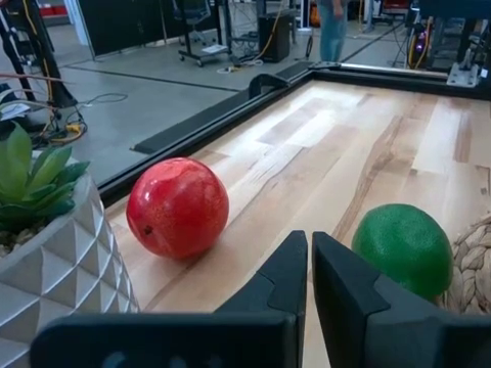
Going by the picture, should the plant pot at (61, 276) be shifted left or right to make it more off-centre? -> left
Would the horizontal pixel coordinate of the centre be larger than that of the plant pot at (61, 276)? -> yes
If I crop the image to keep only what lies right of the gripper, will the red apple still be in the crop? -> no
